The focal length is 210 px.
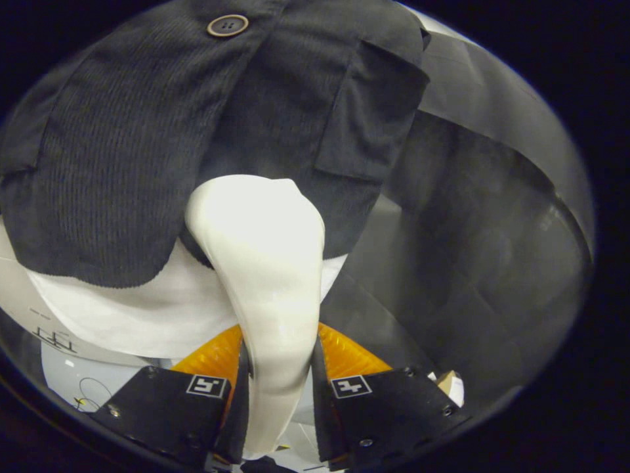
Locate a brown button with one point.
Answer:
(227, 24)

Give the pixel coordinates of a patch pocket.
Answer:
(371, 118)

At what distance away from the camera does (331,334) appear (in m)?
0.12

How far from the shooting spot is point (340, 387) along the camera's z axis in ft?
0.21

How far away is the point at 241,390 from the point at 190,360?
35 millimetres

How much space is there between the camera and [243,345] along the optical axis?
9.9 centimetres

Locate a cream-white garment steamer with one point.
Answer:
[266,263]

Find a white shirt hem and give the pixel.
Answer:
(147,315)

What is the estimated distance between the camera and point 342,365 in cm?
8.7

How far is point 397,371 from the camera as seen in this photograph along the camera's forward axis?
0.07 m

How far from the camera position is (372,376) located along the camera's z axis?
69 mm

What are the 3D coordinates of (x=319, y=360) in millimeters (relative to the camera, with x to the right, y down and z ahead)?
(5, 74, 92)

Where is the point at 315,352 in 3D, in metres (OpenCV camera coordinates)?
(0.003, 0.074, 0.101)

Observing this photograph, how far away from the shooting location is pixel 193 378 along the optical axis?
5.5 cm

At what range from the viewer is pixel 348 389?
0.201 feet

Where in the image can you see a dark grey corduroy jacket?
(134, 164)
